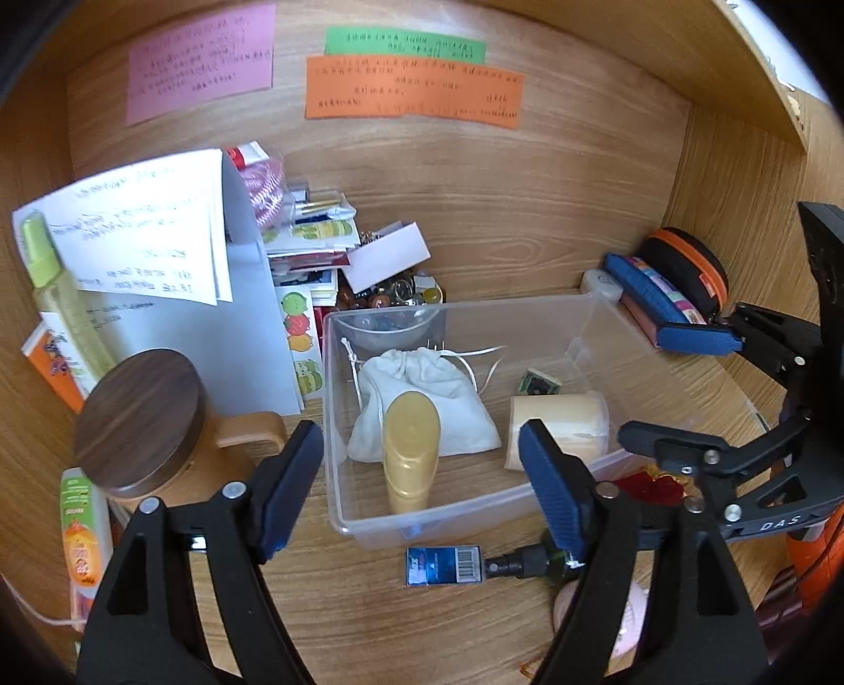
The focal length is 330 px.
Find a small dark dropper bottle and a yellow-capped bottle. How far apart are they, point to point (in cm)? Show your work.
Small dark dropper bottle: at (528, 564), depth: about 14.9 cm
Yellow-capped bottle: at (410, 456), depth: about 12.6 cm
Gap in the image plane: about 10.7 cm
Depth gap = 14.9 - 12.6 = 2.3 cm
Straight-line distance = sqrt(gap in the image plane^2 + depth gap^2) = sqrt(10.7^2 + 2.3^2) = 10.9 cm
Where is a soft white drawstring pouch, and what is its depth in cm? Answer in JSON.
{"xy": [464, 414], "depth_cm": 21.9}
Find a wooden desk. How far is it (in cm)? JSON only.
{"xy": [501, 221], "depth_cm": 34.9}
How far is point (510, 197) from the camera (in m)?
0.332
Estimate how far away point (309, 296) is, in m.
0.213
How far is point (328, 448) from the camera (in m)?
0.157
